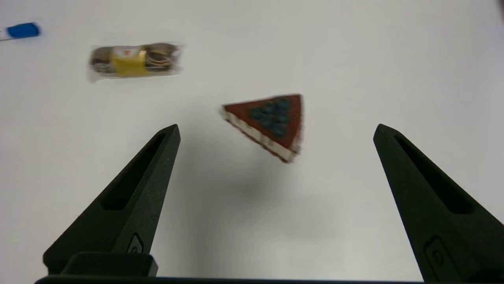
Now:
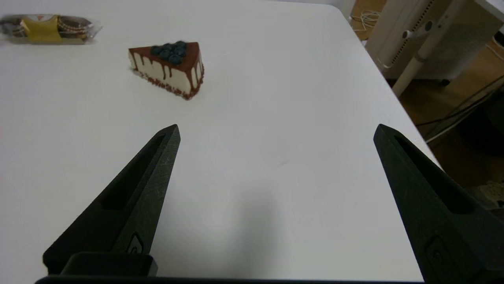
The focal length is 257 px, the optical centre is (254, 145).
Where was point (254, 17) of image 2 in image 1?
[361, 15]
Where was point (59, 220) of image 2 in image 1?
out of view
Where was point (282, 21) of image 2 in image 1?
[399, 19]
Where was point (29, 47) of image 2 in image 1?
[119, 82]
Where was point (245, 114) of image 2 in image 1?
[349, 186]
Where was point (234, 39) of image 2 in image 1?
[336, 58]
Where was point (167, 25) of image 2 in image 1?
[255, 37]
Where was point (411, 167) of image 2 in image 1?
on the gripper
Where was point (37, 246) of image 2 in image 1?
out of view
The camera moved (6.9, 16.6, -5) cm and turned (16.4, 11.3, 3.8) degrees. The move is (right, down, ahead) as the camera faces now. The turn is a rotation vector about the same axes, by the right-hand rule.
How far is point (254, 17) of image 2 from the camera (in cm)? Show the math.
Match in image 1: (361, 15)
Lens distortion: small
Corrected for the turn = (361, 15) rotated by (-16.4, -11.3, -3.8) degrees = (293, 98)
Parallax in y = 98 - 17 = 81 px
Pixels from centre = 98 - 145 = -47 px
Depth = (focal length * move down - pixels from centre * move ahead) / parallax = (257 * 16.6 - (-47) * (-5)) / 81 = (4266.2 - 235) / 81 = 4031.2 / 81 = 49.8 cm
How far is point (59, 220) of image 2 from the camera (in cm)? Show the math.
Match in image 1: out of view, so can't triangulate
Depth ~ 23.1 cm
